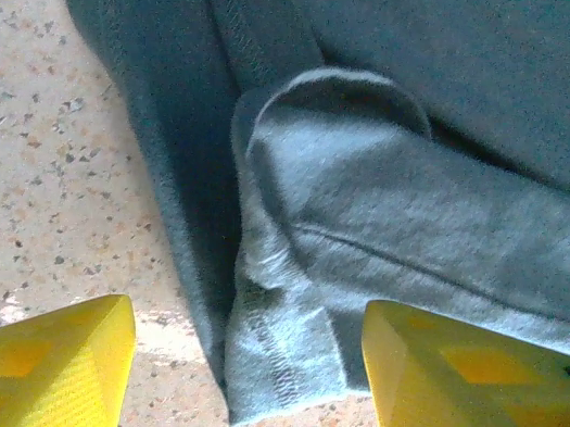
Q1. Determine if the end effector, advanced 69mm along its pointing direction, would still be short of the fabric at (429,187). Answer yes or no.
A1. no

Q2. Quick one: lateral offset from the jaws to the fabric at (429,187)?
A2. Probably 5.5cm to the right.

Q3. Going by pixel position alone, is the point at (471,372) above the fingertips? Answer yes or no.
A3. No.

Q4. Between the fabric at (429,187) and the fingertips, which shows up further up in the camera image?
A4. The fabric at (429,187) is further up in the camera image.

